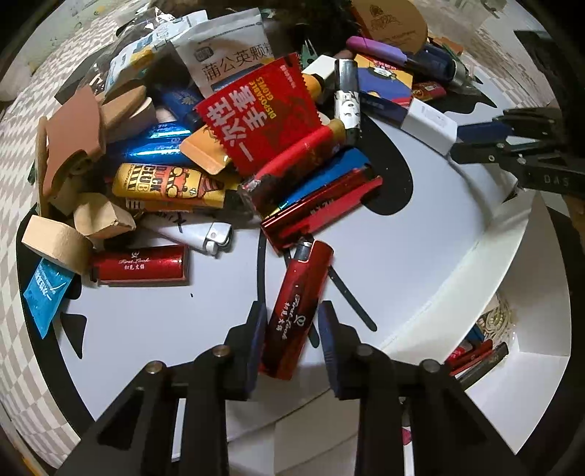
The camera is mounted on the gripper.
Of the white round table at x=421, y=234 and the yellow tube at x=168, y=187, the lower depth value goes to the yellow tube.
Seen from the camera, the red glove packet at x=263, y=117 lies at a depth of 101 mm.
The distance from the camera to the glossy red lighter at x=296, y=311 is 117 mm.
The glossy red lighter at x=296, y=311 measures 23 mm across.
